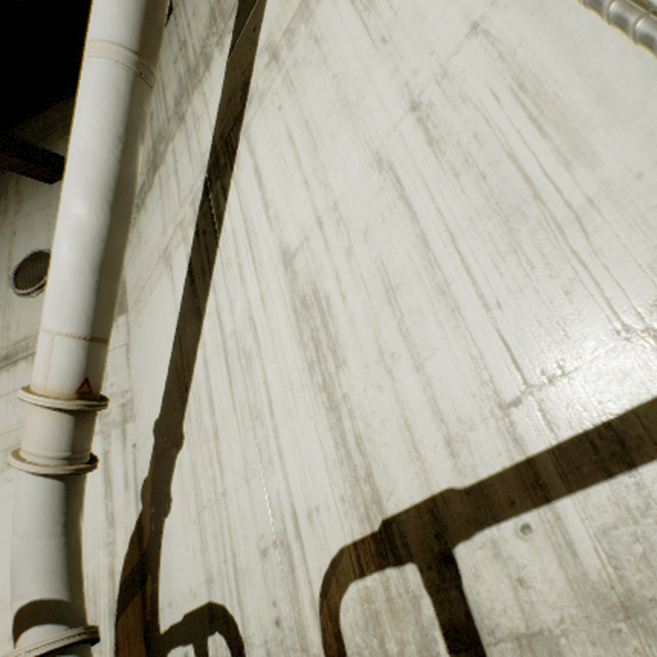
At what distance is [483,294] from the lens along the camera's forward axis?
87.1 inches

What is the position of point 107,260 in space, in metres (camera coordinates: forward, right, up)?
(3.74, -1.67, 0.49)

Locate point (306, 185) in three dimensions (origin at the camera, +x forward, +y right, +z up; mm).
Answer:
(3531, -159, 965)

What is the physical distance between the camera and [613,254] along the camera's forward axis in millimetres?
1828

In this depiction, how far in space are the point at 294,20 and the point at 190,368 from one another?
297 cm

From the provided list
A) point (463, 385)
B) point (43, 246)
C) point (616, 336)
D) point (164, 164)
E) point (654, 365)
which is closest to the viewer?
point (654, 365)

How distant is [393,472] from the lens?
238 centimetres

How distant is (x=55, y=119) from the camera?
9.30m

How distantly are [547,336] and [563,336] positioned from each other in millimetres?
59

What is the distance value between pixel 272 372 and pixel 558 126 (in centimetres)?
216

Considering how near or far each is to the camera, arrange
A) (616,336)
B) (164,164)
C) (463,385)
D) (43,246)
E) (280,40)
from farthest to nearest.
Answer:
(43,246), (164,164), (280,40), (463,385), (616,336)

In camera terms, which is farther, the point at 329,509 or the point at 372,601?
the point at 329,509

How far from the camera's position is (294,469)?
3008mm

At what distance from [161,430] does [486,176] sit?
3.86 meters

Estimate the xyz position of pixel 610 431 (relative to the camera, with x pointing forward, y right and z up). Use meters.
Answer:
(1.69, 0.97, -0.36)

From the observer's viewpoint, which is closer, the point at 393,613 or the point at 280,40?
the point at 393,613

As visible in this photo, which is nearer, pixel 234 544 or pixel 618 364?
pixel 618 364

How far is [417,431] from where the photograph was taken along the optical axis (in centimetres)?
232

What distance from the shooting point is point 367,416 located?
261cm

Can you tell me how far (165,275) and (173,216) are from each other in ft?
2.22

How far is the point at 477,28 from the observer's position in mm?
2584

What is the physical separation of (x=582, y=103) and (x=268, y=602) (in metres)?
3.10

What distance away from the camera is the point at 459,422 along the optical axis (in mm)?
2159
